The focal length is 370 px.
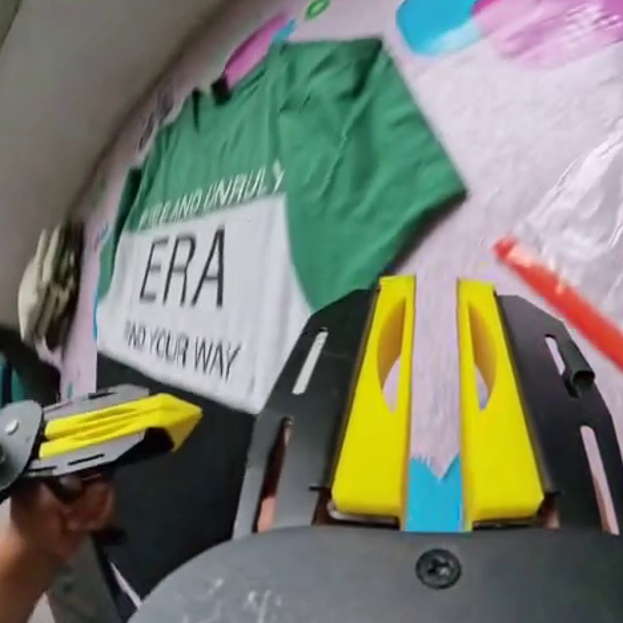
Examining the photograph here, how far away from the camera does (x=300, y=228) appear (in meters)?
0.36

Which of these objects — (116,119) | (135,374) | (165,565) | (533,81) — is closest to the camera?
(533,81)

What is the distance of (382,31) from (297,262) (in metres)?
0.28

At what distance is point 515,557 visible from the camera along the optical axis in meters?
0.04

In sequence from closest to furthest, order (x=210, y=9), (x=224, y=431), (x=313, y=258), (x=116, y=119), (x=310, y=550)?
(x=310, y=550) < (x=313, y=258) < (x=224, y=431) < (x=210, y=9) < (x=116, y=119)

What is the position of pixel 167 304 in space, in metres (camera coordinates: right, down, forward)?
(-0.206, -0.008, 0.532)

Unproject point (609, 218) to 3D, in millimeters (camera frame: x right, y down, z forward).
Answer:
(179, -56, 174)

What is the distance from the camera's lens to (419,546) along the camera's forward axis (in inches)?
1.89

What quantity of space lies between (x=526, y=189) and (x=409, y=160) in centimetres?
10.6

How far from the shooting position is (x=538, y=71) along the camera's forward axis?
0.22m

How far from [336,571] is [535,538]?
0.097ft

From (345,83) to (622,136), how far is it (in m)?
0.28

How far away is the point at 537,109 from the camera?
0.22 meters

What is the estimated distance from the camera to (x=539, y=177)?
8.28 inches

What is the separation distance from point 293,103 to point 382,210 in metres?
0.22

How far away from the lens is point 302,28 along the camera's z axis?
1.522 feet

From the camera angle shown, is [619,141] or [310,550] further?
[619,141]

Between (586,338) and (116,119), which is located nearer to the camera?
(586,338)

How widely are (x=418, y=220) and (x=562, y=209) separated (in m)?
0.11

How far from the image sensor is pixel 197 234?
0.51m

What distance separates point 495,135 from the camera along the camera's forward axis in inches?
9.37

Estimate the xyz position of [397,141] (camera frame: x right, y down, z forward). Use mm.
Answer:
(68, -147, 300)

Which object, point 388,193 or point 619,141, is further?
point 388,193
